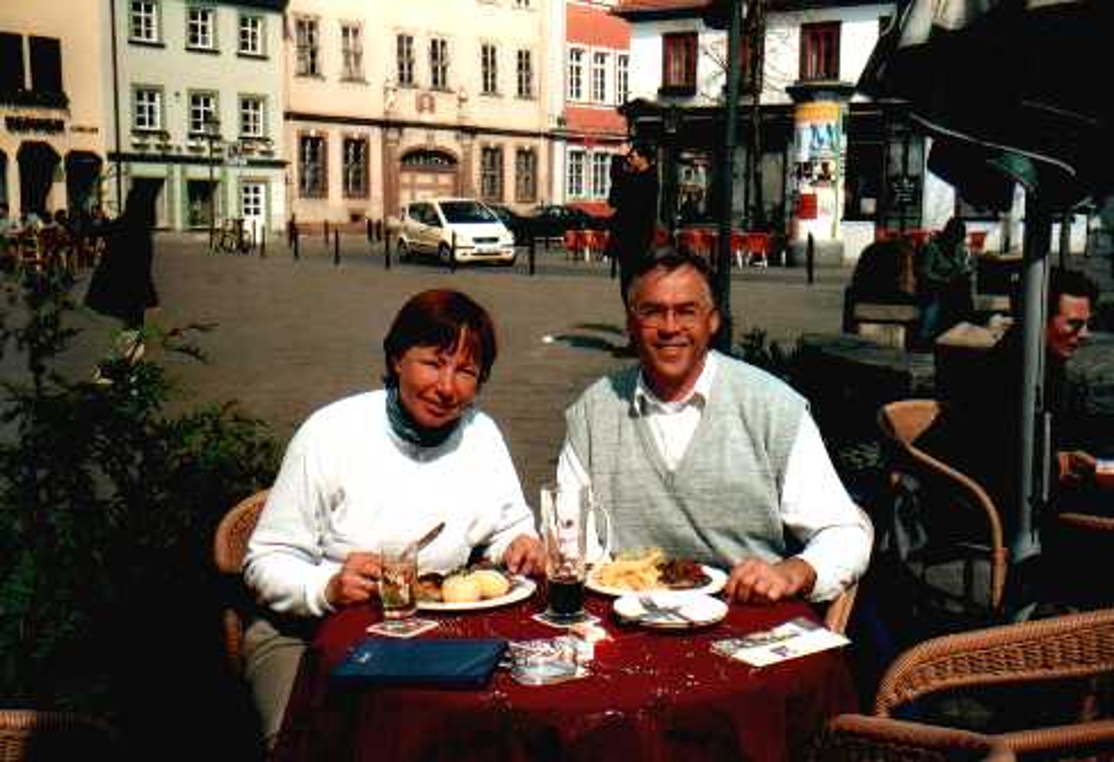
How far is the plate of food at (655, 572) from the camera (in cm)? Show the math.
Edges: (587, 576), (726, 572)
Physical span ≈ 32.2 cm
Apparent span = √((726 - 587)² + (576 - 572)²) = 139 px
Focal length ≈ 1250 px
Distance = focal length · physical span / apparent span = 1250 · 32.2 / 139 = 289.6 cm
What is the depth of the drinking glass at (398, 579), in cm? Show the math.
Edges: (400, 550), (398, 620)
Physical span ≈ 15.2 cm
Apparent span = √((400 - 398)² + (620 - 550)²) = 70 px
Distance = focal length · physical span / apparent span = 1250 · 15.2 / 70 = 271.4 cm
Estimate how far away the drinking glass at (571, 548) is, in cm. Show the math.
Edges: (556, 488), (557, 626)
Physical span ≈ 30.4 cm
Apparent span = √((557 - 556)² + (626 - 488)²) = 138 px
Distance = focal length · physical span / apparent span = 1250 · 30.4 / 138 = 275.4 cm
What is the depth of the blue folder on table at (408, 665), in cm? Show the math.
Edges: (338, 662), (499, 664)
Physical span ≈ 30.4 cm
Apparent span = √((499 - 338)² + (664 - 662)²) = 161 px
Distance = focal length · physical span / apparent span = 1250 · 30.4 / 161 = 236.0 cm
